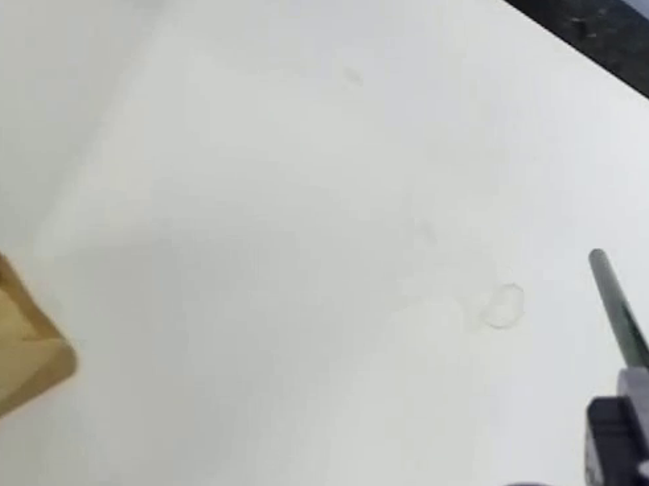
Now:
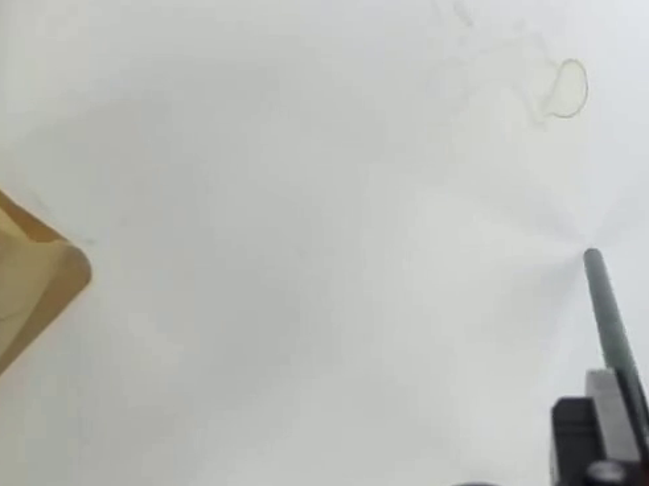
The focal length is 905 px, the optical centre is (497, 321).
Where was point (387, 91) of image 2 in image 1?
[353, 278]
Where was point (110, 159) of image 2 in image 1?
[119, 284]
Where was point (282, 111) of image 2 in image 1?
[263, 276]
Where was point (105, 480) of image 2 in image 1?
out of view
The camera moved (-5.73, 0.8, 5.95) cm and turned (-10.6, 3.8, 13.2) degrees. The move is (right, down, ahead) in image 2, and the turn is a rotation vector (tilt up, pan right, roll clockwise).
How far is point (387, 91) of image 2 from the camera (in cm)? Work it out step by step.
In image 1: (353, 278)
Lens distortion: small
Without the rotation = (353, 278) rotated by (10.6, -3.8, -13.2) degrees = (261, 149)
Disparity in x = 261 - 387 = -126 px
Pixels from centre = 261 - 497 = -236 px
Depth = (focal length * move right - pixels from centre * move ahead) / disparity = (905 * (-5.73) - (-236) * 5.95) / (-126) = (-5185.65 - (-1404.2)) / (-126) = -3781.45 / (-126) = 30.0 cm
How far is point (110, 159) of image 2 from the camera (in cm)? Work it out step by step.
In image 1: (119, 284)
Lens distortion: small
Without the rotation = (119, 284) rotated by (10.6, -3.8, -13.2) degrees = (22, 211)
Disparity in x = 22 - 110 = -88 px
Pixels from centre = 22 - 497 = -475 px
Depth = (focal length * move right - pixels from centre * move ahead) / disparity = (905 * (-5.73) - (-475) * 5.95) / (-88) = (-5185.65 - (-2826.25)) / (-88) = -2359.4 / (-88) = 26.8 cm
